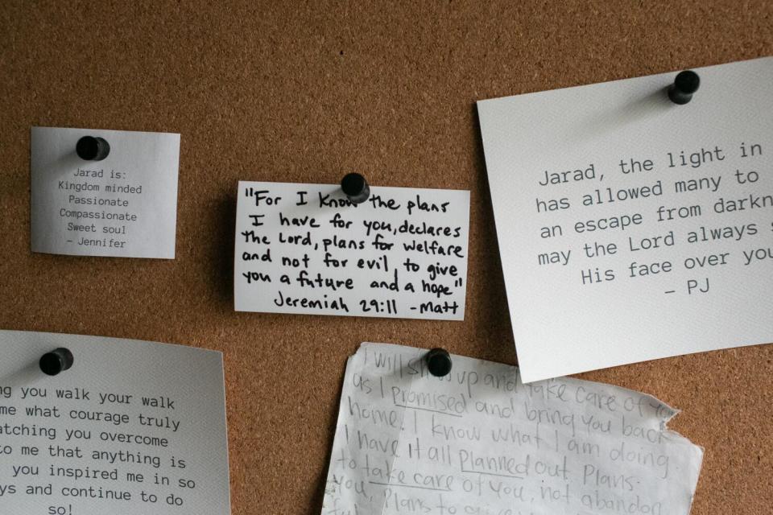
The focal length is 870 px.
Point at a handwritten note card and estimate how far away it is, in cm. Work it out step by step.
Position in the image: (351, 251)
Endpoints: (237, 246), (465, 256)
Size in the image = √((465 − 237)² + (256 − 246)²) = 228 px
Physical size ≈ 8.8 cm
Distance from the camera = focal length × physical size ÷ size in the image = 870 × 8.8 ÷ 228 = 33.6 cm
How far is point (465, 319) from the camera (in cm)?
33.9
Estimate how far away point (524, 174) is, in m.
0.33
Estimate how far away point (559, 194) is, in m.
0.33
